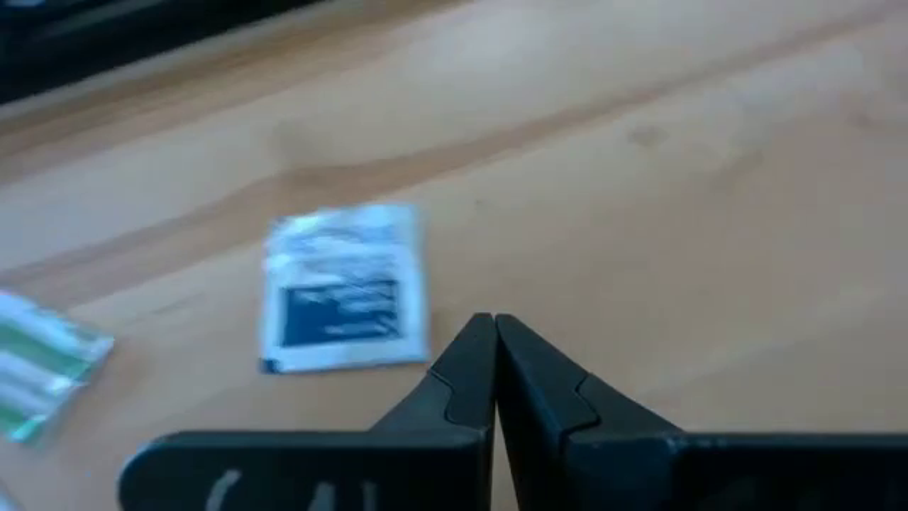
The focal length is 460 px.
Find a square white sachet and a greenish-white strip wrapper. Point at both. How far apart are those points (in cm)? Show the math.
Square white sachet: at (345, 290), depth ≈ 14.3 cm
Greenish-white strip wrapper: at (36, 365), depth ≈ 14.0 cm
Gap across the image ≈ 9.7 cm
Depth gap = 14.3 - 14.0 = 0.3 cm
Straight-line distance = √(gap across the image² + depth gap²) = √(9.7² + 0.3²) = 9.7 cm
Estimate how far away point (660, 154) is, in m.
0.154
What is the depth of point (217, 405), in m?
0.133
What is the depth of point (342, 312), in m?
0.141
